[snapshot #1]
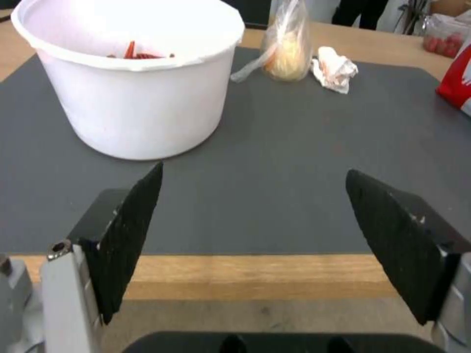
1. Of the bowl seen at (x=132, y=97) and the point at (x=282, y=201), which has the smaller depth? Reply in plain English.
The bowl seen at (x=132, y=97), I think.
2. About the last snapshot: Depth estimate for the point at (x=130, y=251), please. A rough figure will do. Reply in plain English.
Looks like 10 cm.
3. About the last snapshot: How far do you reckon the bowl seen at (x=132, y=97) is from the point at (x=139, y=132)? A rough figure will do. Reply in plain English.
Roughly 3 cm.
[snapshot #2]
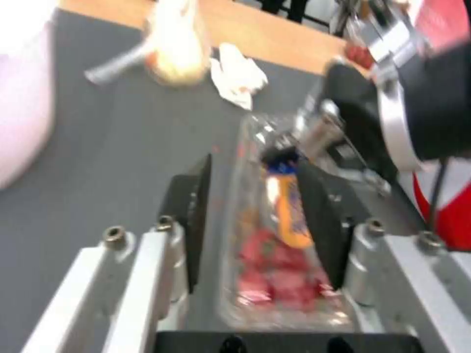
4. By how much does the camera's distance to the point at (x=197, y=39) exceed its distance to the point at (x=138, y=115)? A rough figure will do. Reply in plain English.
I'd say 4 cm.
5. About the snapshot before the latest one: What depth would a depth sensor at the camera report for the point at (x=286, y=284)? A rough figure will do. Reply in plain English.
19 cm, roughly.
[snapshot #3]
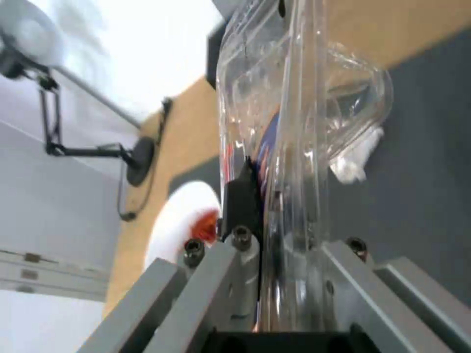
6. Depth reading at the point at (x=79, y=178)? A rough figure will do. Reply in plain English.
About 117 cm.
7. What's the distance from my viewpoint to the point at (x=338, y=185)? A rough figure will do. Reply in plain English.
Depth: 38 cm.
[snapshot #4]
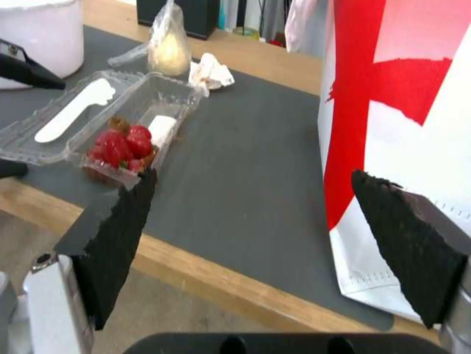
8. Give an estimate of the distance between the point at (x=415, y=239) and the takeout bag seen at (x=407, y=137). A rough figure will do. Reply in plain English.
10 cm
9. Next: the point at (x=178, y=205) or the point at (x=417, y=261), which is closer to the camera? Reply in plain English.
The closer one is the point at (x=417, y=261).
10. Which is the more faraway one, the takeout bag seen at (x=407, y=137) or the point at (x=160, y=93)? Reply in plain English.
The point at (x=160, y=93), by depth.
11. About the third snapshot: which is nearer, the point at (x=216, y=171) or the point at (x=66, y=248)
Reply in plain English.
Closer: the point at (x=216, y=171)
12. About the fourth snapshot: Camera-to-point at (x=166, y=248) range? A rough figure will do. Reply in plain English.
It's roughly 23 cm from the lens.
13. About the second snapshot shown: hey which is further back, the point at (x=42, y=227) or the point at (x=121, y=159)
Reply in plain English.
The point at (x=121, y=159) is deeper.
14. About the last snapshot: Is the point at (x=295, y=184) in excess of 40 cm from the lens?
no
